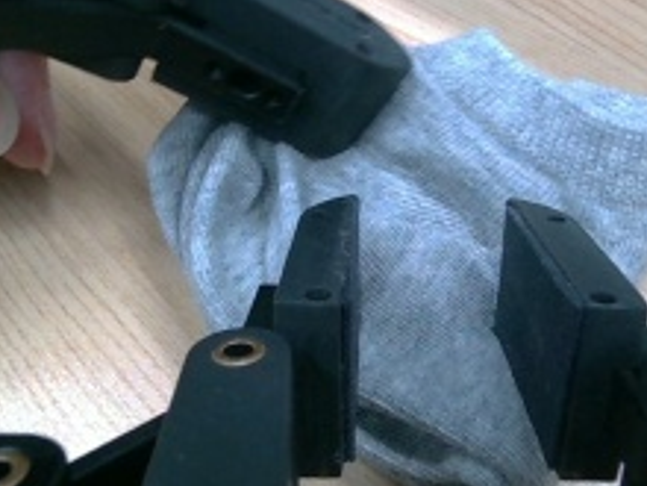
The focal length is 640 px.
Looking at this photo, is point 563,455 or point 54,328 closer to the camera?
point 563,455

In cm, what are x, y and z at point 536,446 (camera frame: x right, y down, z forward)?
(2.9, 2.7, 8.4)

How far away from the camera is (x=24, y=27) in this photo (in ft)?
0.284

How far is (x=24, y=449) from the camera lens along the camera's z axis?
2.32 inches

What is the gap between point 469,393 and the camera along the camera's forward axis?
0.288ft

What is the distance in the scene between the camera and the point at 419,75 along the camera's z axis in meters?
0.102

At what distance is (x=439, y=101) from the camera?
0.330 ft

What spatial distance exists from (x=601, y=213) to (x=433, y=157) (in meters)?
0.027

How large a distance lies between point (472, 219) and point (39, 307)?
8.5cm

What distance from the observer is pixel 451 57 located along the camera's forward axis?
0.102 meters

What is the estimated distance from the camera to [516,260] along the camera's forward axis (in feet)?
0.275

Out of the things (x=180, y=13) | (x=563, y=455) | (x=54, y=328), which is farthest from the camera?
(x=54, y=328)

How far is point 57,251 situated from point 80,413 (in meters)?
0.036

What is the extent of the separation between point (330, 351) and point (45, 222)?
93 millimetres

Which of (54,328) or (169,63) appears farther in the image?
(54,328)

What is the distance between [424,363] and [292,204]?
33 millimetres

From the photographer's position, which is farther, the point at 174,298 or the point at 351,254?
the point at 174,298

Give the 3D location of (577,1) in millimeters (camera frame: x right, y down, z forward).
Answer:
(66, -63, 160)

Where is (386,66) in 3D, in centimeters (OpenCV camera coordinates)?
(1.1, -3.0, 10.6)

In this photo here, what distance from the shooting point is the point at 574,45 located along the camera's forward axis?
0.152 metres

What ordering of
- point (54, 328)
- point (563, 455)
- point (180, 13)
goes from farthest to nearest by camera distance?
1. point (54, 328)
2. point (180, 13)
3. point (563, 455)

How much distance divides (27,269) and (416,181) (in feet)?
0.270

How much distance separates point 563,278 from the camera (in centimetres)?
7.1
